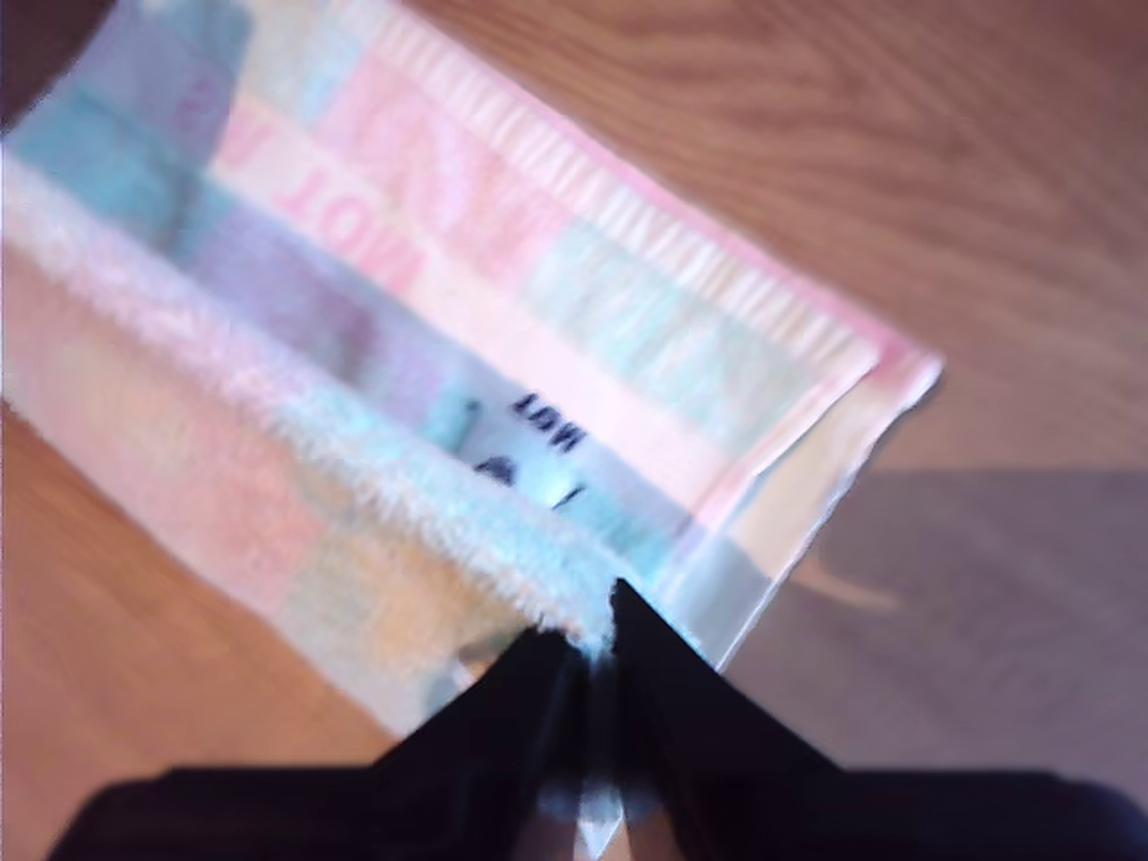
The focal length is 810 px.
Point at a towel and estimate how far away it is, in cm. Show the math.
Position in the image: (361, 359)
Edges: (21, 118), (764, 608)
Span in pixels = sqrt((764 - 21)^2 + (608 - 118)^2) = 890 px
Physical span ≈ 24.6 cm
Depth = focal length * physical span / span in pixels = 810 * 24.6 / 890 = 22.4 cm
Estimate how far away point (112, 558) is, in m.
0.208
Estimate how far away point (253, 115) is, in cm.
22.3
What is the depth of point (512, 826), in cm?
6.9
